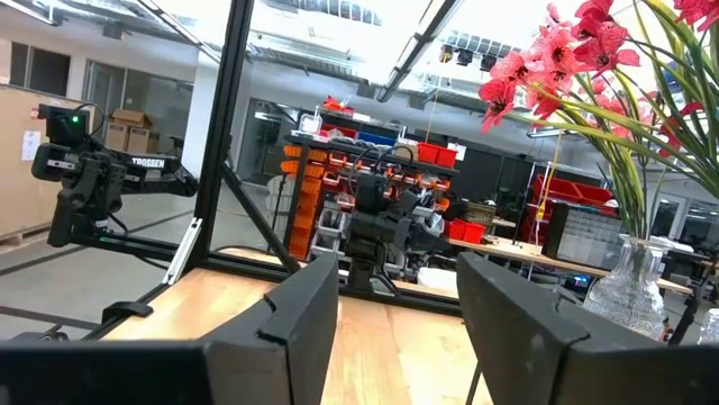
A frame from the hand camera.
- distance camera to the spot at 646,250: 37 centimeters.
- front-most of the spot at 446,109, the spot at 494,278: The spot at 494,278.
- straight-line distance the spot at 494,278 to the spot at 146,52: 625 centimeters.
